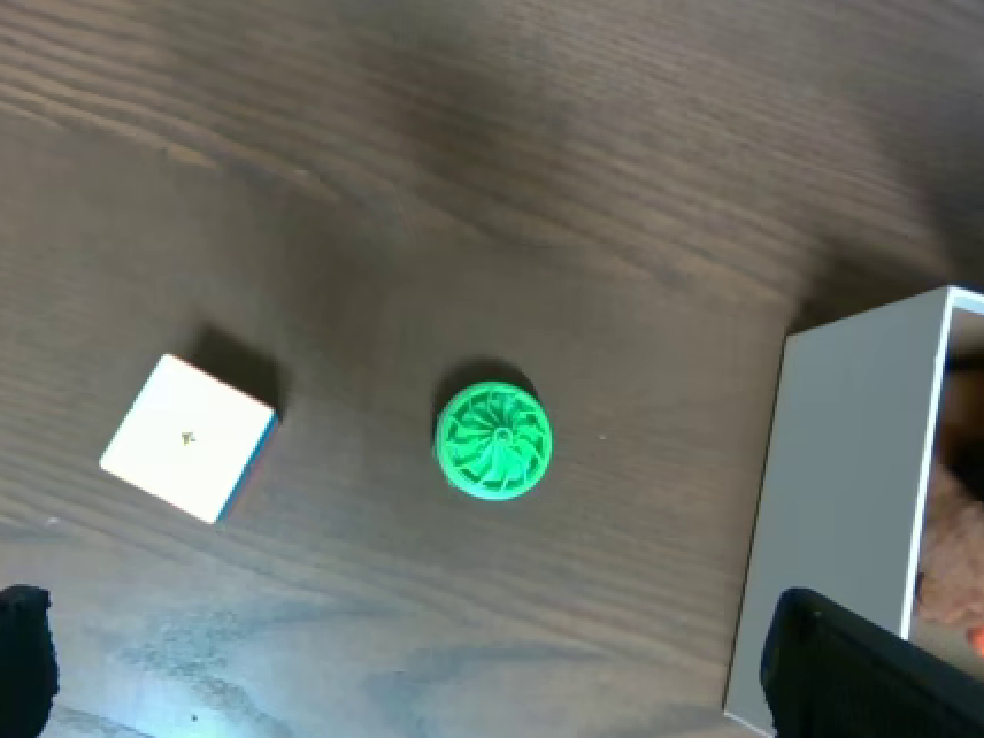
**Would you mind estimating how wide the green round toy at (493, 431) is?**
My estimate is 2.0 in.

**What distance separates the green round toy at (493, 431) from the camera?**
Depth: 12.9 in.

